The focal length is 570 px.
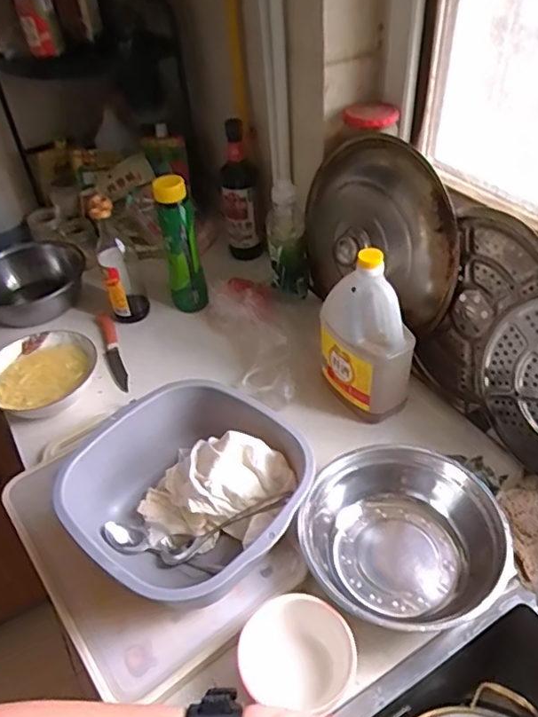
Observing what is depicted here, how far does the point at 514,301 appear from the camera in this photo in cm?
71.1

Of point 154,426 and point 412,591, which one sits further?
point 154,426

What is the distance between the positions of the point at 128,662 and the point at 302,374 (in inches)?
18.36

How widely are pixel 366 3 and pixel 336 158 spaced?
0.217 metres

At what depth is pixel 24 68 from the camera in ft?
3.167

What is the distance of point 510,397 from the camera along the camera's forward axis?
74.7 centimetres

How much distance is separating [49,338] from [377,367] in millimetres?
520

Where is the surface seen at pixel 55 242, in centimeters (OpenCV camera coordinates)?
(-40.7, -22.0, 109.0)

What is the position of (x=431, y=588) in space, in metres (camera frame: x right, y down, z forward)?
(0.189, 0.268, 0.655)

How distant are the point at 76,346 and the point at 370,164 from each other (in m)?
0.535

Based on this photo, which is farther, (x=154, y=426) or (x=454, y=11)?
(x=454, y=11)

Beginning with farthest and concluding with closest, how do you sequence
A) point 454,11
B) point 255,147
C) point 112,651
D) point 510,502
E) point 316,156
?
point 255,147
point 316,156
point 454,11
point 510,502
point 112,651

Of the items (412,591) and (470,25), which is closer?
(412,591)

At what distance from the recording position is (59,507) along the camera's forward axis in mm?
602

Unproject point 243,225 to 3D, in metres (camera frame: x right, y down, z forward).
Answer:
(-0.050, -0.261, 1.126)

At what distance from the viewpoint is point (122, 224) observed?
1.165 m

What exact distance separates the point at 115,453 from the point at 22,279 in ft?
1.781

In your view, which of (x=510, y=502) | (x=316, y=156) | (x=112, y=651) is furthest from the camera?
(x=316, y=156)

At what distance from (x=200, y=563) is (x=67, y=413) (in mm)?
329

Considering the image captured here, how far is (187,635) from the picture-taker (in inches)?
24.03

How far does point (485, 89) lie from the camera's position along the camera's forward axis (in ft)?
2.832

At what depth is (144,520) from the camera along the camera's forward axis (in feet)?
2.308

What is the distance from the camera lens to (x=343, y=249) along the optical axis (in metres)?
0.862
